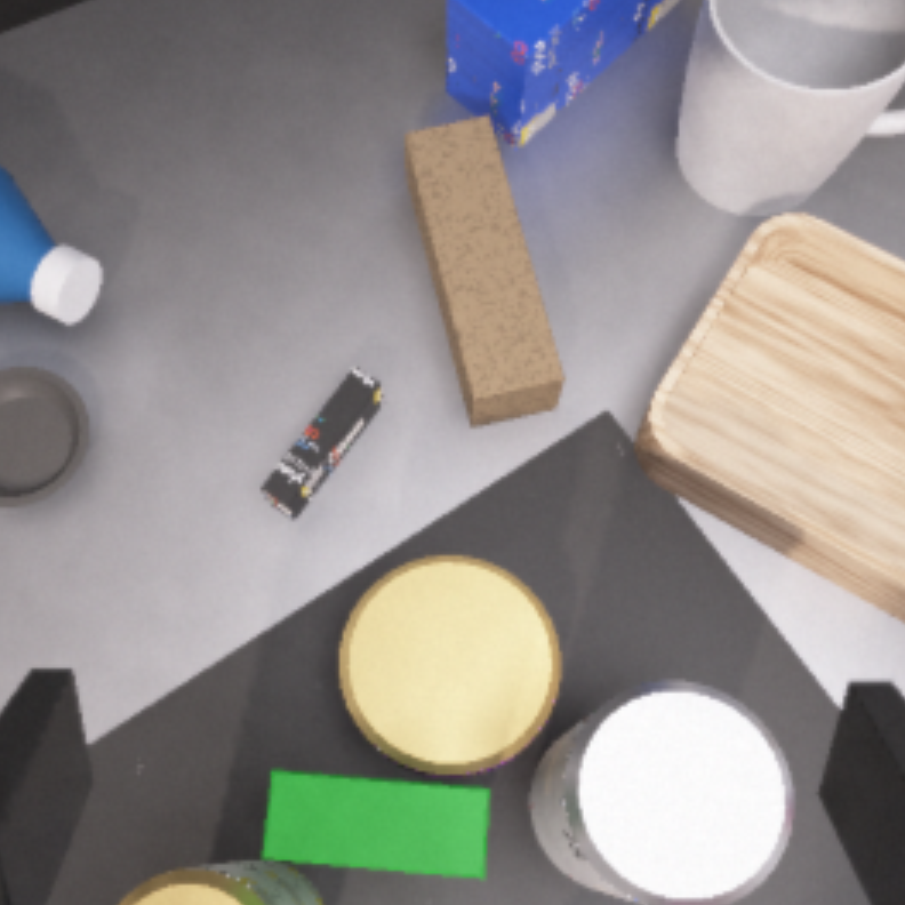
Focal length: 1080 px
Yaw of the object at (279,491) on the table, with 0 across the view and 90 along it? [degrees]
55
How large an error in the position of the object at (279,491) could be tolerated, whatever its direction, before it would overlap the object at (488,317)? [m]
0.034
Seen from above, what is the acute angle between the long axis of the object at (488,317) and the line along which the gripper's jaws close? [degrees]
77
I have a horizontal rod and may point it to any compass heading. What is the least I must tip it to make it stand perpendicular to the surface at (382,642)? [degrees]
90
